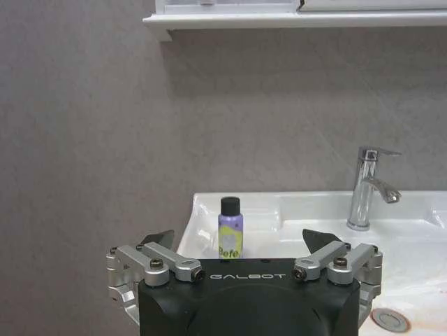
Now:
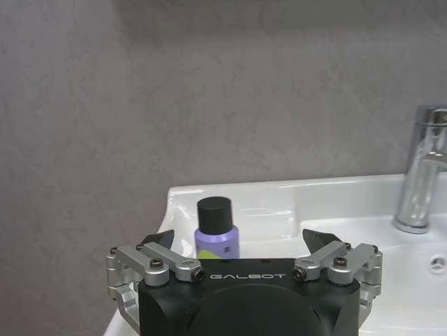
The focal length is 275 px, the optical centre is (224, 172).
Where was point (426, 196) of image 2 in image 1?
[366, 206]
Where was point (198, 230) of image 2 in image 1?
[221, 214]
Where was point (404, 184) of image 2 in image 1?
[353, 197]
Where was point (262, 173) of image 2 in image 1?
[259, 186]
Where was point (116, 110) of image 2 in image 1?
[161, 138]
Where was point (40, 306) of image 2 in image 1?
[91, 278]
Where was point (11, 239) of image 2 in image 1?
[77, 226]
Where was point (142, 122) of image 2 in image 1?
[178, 147]
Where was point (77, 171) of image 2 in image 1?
[130, 179]
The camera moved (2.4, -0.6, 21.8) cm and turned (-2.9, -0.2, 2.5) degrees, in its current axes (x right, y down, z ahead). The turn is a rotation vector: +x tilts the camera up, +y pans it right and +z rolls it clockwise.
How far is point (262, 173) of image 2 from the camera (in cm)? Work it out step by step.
Same point in image 1: (259, 186)
Lens distortion: small
Without the rotation = (259, 186) rotated by (2.9, 0.2, -2.5) degrees = (260, 171)
Disparity in x = 260 - 262 = -2 px, too small to triangulate
Depth by eye: about 49.1 cm
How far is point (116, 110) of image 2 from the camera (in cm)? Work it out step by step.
Same point in image 1: (161, 138)
Lens distortion: small
Without the rotation = (161, 138) rotated by (2.9, 0.2, -2.5) degrees = (160, 127)
Disparity in x = 160 - 116 = 44 px
Pixels from centre = 160 - 224 = -64 px
Depth = (focal length * move right - pixels from centre * move ahead) / disparity = (275 * 2.4 - (-64) * 21.8) / 44 = (660 - (-1395.2)) / 44 = 2055.2 / 44 = 46.7 cm
